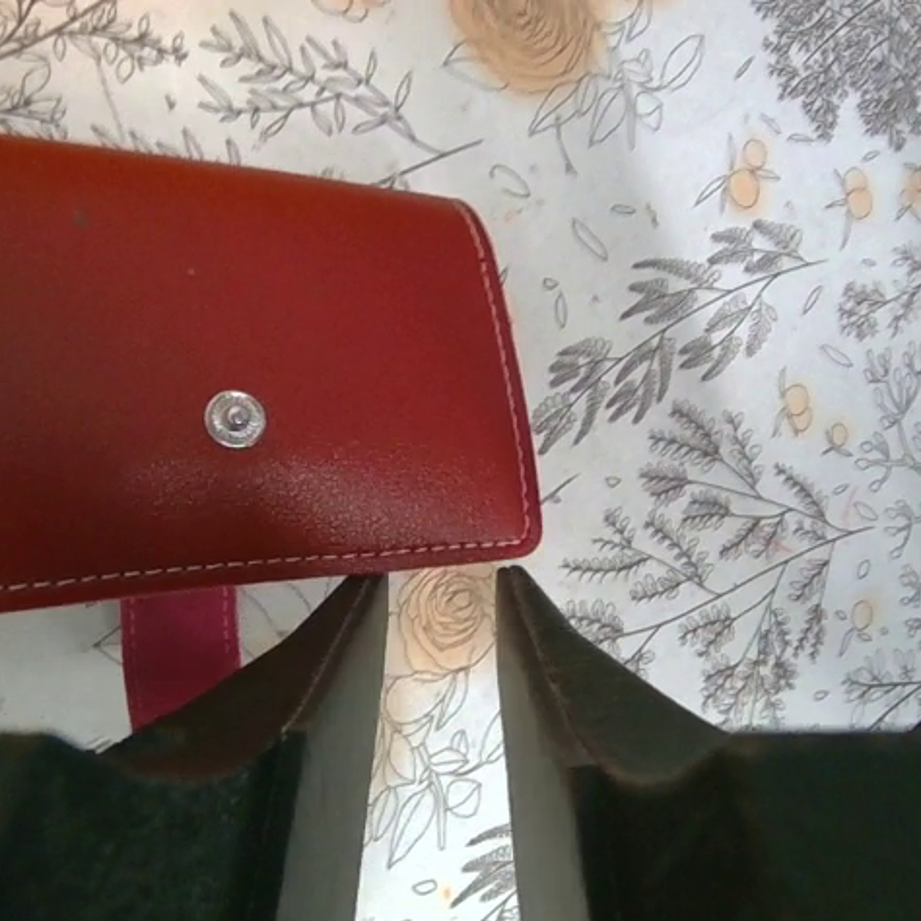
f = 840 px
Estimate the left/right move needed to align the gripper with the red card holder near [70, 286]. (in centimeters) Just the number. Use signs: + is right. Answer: -5.3
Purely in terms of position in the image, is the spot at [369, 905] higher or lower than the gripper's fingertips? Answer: lower
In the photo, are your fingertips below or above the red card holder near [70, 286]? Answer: below
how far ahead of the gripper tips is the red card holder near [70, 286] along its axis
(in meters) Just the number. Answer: 0.015
